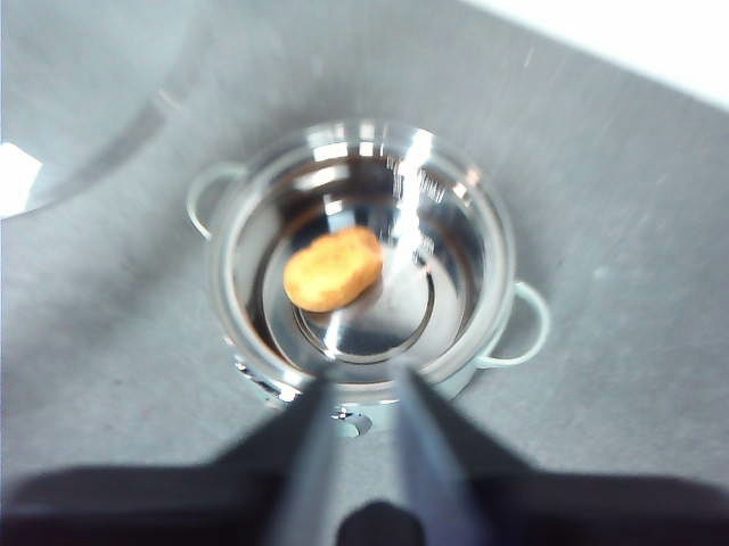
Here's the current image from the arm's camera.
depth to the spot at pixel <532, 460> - 462 mm
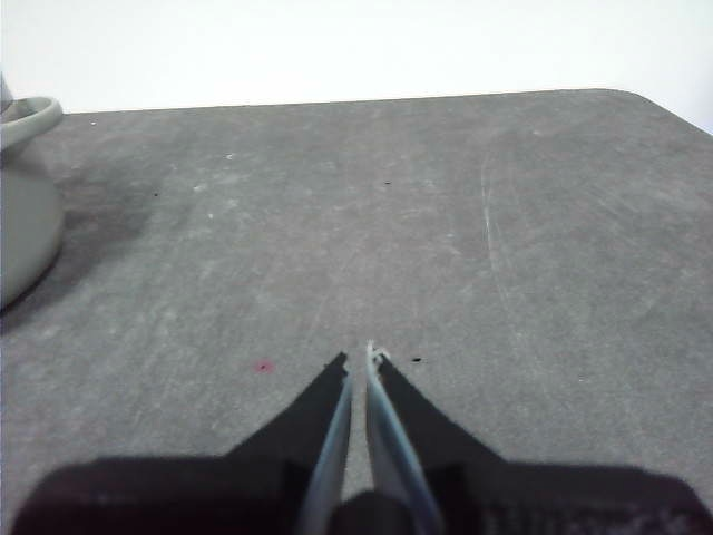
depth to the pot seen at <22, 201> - 326 mm
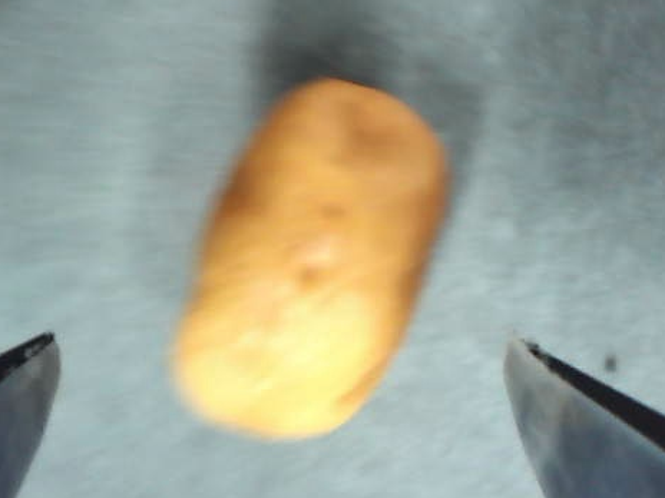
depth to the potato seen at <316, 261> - 148 mm
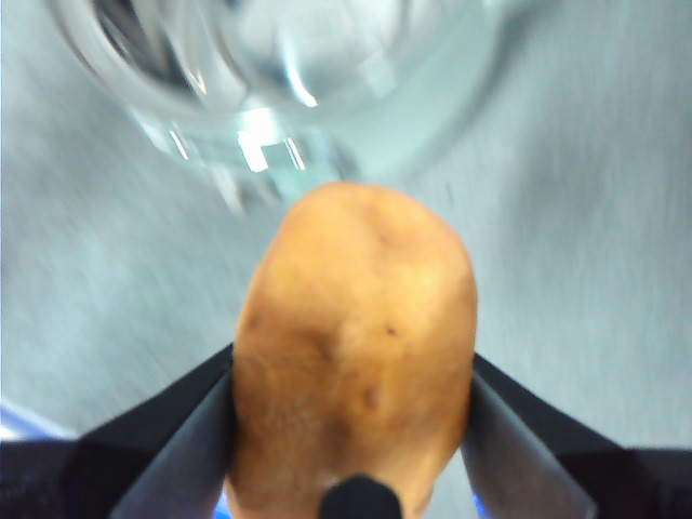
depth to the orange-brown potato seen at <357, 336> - 86 mm
